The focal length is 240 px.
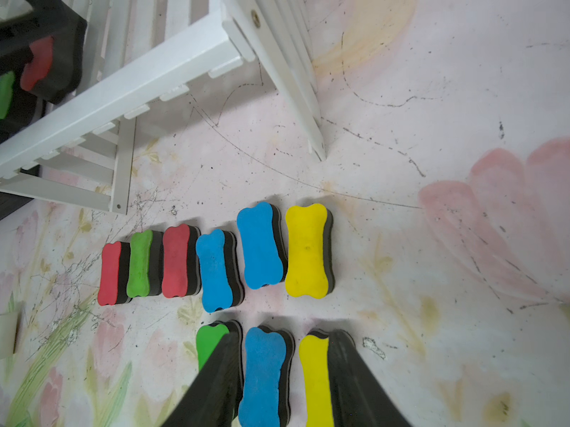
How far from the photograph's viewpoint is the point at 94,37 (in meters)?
0.179

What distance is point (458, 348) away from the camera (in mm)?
165

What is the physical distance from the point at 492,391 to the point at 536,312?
0.175 feet

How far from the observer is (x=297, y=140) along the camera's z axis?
0.244 metres

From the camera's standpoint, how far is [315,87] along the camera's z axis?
9.48 inches

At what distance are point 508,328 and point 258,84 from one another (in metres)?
0.300

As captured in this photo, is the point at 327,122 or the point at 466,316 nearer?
the point at 466,316

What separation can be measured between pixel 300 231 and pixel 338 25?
210 millimetres

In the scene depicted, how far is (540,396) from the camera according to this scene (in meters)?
0.146

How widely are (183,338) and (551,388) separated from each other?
0.287 metres

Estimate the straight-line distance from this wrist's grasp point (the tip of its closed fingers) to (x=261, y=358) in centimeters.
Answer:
12.1

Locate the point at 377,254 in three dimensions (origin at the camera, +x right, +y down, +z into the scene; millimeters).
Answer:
(74, 30, 195)

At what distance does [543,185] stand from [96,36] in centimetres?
33.9

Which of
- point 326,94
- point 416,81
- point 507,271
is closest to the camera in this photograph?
point 507,271

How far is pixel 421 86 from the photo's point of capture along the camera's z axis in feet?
0.674

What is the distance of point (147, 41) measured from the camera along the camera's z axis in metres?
0.146

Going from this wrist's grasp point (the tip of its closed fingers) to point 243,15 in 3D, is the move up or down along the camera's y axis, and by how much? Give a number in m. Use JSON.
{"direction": "up", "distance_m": 0.128}

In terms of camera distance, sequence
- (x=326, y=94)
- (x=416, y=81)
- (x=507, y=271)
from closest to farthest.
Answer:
(x=507, y=271), (x=416, y=81), (x=326, y=94)

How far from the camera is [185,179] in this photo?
0.299m

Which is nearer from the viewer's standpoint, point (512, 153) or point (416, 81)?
point (512, 153)

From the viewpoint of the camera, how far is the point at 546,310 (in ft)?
0.497

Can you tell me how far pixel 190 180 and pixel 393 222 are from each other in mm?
232

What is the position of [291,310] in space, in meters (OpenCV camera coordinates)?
(0.006, 0.081, 0.214)

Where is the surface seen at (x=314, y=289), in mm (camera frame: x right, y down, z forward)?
(22, 55, 190)

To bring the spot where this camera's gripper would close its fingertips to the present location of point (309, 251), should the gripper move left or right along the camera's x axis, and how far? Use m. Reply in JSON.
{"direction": "right", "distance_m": 0.021}

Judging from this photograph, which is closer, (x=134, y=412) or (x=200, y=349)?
(x=200, y=349)

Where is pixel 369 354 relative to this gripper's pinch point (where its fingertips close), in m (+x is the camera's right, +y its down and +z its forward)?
(0.065, 0.051, 0.088)
